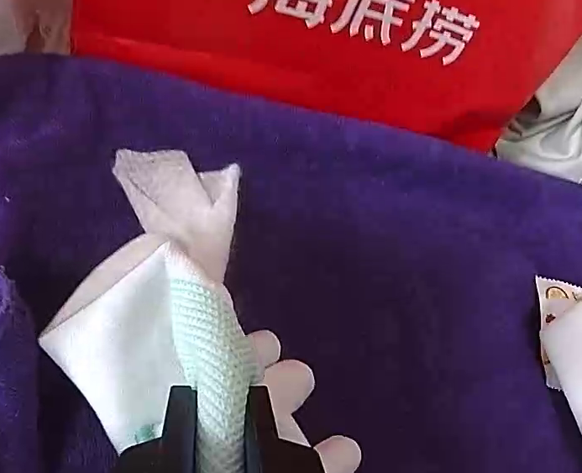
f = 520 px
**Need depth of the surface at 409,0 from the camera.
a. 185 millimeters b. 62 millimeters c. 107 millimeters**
a. 185 millimeters

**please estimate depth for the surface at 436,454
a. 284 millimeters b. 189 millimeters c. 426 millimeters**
b. 189 millimeters

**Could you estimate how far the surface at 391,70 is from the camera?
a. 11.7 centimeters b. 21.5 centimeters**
b. 21.5 centimeters

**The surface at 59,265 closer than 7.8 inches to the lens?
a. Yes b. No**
a. Yes

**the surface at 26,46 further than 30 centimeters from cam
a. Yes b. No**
b. No

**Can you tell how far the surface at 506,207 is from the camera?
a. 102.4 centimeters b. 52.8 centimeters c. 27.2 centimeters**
c. 27.2 centimeters

